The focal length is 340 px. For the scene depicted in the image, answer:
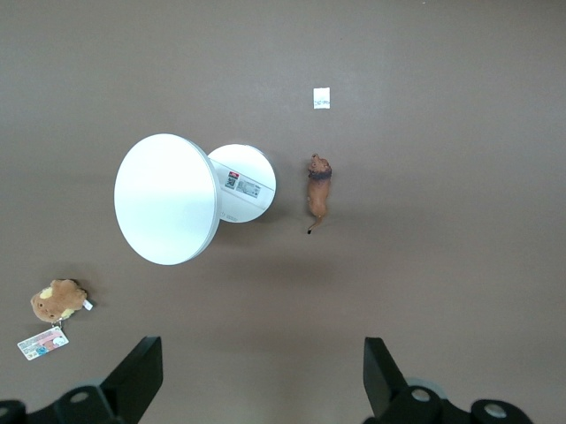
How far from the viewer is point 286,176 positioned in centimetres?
53.9

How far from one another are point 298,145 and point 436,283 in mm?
324

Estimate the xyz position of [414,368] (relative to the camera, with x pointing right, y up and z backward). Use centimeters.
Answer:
(22.8, -27.2, -60.5)

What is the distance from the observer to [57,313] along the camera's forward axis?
55.8 centimetres

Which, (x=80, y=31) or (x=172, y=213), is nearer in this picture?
(x=172, y=213)

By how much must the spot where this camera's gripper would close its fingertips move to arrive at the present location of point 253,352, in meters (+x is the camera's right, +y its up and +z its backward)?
(-0.047, -0.178, -0.439)

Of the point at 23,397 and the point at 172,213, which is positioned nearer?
the point at 172,213

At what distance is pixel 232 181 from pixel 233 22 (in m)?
0.231

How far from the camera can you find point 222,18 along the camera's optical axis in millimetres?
493

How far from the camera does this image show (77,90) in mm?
517

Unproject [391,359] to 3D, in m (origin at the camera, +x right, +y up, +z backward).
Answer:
(0.040, -0.054, -0.128)

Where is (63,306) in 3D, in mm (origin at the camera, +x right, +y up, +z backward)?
(-365, -150, -558)

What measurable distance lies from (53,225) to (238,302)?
33.1 centimetres

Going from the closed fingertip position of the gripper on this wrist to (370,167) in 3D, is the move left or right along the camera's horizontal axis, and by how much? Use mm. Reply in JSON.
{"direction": "right", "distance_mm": 142}

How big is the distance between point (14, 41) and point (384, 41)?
0.544 metres

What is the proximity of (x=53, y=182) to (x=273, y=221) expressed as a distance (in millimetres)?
359

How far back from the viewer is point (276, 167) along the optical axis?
537mm

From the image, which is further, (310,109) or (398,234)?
(398,234)

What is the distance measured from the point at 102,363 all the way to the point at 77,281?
16.0 centimetres

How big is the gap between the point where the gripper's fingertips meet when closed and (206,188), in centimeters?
15.6

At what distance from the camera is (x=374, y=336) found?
23.33 inches

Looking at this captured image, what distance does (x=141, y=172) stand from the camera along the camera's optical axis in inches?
12.01

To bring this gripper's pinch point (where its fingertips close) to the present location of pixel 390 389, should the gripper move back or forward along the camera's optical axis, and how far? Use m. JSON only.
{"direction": "back", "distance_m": 0.051}

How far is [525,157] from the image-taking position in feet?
1.733

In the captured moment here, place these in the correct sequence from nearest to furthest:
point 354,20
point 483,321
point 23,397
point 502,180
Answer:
1. point 354,20
2. point 502,180
3. point 483,321
4. point 23,397

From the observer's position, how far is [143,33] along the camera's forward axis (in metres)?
0.499

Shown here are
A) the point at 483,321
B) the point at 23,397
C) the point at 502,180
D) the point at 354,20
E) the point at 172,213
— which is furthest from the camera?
the point at 23,397
